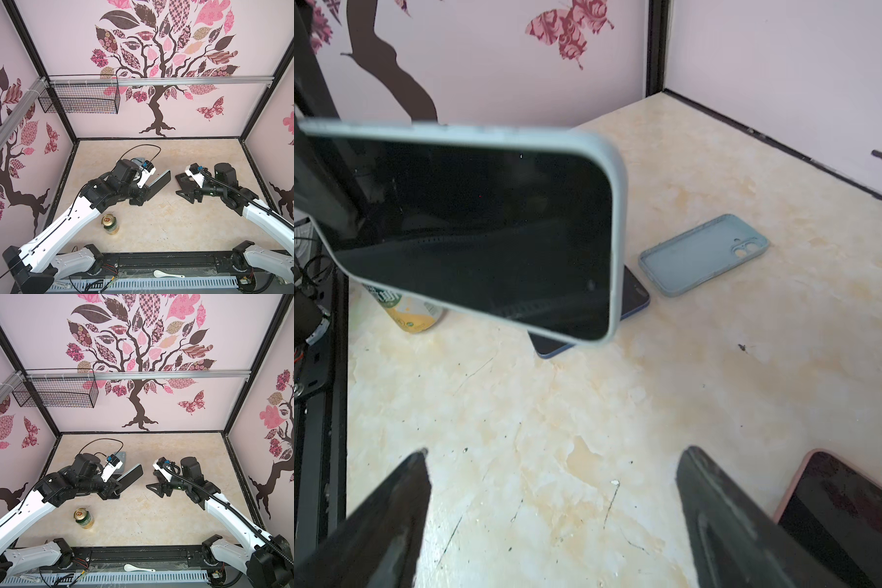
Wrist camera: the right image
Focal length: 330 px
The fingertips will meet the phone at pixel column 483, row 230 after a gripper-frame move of 23mm to the left, 50mm up and 48mm forward.
